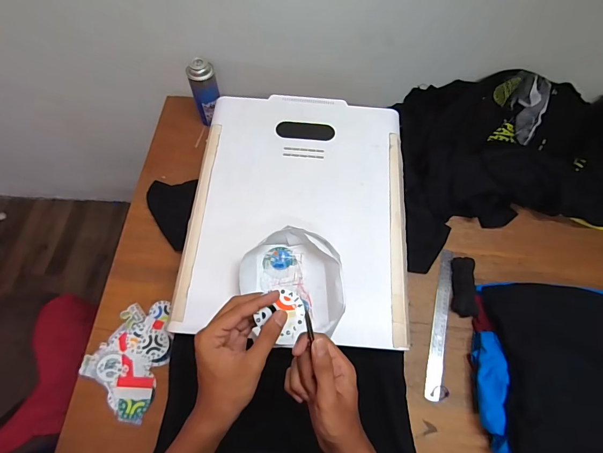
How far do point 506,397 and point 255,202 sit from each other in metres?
0.588

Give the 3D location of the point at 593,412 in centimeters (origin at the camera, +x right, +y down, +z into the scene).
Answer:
(53.6, 34.1, 63.0)

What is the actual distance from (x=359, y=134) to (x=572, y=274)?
61.0cm

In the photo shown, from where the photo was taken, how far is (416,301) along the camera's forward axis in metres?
0.763

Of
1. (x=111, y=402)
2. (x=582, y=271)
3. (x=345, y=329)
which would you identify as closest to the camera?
(x=345, y=329)

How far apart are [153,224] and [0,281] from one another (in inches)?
47.48

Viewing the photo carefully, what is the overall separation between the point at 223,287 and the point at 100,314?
31.2 cm

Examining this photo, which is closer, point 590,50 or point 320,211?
point 320,211

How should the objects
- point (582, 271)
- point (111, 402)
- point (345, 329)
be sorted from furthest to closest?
point (582, 271) > point (111, 402) > point (345, 329)

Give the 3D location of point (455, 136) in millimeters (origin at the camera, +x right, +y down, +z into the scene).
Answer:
(357, -209, 798)

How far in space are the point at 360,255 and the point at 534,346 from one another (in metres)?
0.372

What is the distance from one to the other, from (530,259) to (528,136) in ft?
0.958

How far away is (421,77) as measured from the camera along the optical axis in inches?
35.88

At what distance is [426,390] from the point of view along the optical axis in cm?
68.2

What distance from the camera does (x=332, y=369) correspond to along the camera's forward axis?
38.5 cm

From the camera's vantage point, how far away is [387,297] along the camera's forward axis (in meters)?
0.588

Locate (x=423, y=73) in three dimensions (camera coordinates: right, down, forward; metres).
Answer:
(0.321, -0.403, 0.906)

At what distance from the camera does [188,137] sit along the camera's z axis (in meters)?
0.915

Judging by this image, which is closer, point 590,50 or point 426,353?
point 426,353

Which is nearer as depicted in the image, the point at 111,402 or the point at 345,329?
the point at 345,329

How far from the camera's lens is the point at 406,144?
865 mm

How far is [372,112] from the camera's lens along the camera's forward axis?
0.744 meters

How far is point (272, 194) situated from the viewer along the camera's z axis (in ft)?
2.201
